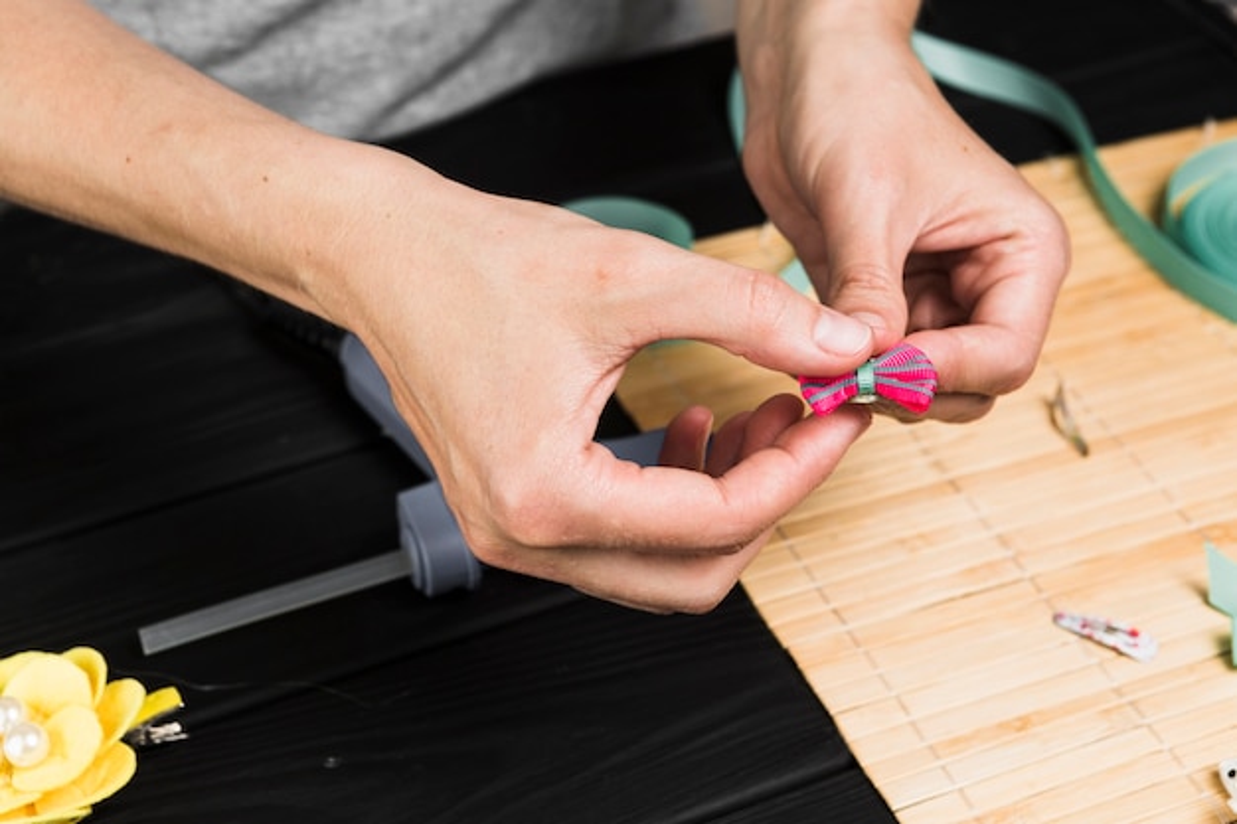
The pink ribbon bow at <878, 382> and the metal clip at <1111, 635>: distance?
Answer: 11.5 cm
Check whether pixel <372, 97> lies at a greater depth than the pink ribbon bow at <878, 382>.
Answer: yep
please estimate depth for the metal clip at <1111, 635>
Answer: 66.4 cm
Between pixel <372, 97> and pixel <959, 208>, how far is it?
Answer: 29.2 cm
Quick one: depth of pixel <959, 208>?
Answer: 68.0 cm
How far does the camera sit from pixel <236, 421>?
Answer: 76.4 cm
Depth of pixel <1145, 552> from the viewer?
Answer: 69.6 cm
